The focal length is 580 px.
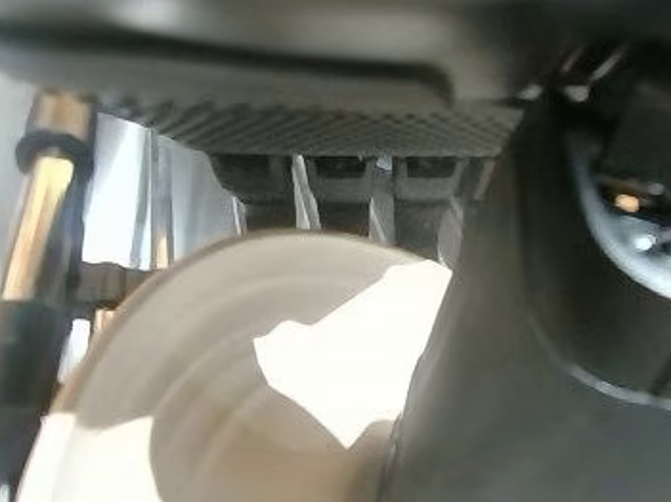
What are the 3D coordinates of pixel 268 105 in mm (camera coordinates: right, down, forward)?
(-7, -15, 66)

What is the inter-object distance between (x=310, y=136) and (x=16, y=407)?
73mm

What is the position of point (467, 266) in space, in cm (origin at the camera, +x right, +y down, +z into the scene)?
(1.5, 0.2, 6.6)

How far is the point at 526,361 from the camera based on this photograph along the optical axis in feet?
0.185

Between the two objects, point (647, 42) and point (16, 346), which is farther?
point (16, 346)

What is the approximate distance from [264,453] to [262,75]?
0.246 feet

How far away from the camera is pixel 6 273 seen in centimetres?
13.1

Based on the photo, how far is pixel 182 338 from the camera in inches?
4.48

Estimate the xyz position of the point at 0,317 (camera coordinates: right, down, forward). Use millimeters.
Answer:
(-61, 13, 116)

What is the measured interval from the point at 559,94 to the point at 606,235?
0.016 metres

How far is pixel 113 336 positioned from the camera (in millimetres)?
108

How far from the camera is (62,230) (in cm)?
14.2

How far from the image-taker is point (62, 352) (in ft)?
0.389

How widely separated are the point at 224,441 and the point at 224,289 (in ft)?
0.101

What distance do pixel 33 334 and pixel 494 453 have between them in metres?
0.091

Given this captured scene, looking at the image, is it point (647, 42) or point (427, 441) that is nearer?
point (647, 42)

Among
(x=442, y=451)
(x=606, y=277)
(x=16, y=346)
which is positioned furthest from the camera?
(x=16, y=346)

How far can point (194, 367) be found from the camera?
112 millimetres

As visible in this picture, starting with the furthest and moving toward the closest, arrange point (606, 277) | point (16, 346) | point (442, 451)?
point (16, 346) → point (442, 451) → point (606, 277)

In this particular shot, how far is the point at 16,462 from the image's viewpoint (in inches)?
3.99

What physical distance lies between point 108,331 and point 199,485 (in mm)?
32

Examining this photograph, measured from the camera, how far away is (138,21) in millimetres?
54

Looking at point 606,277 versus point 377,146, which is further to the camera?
point 377,146
